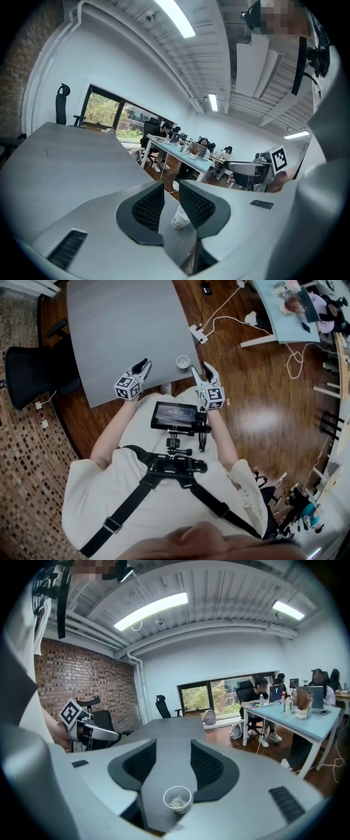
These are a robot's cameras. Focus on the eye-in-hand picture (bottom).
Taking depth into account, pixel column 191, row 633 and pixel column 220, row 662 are 3 ft apart.
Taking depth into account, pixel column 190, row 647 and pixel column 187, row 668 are 2 ft apart.
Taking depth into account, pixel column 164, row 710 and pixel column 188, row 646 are 6 ft apart.
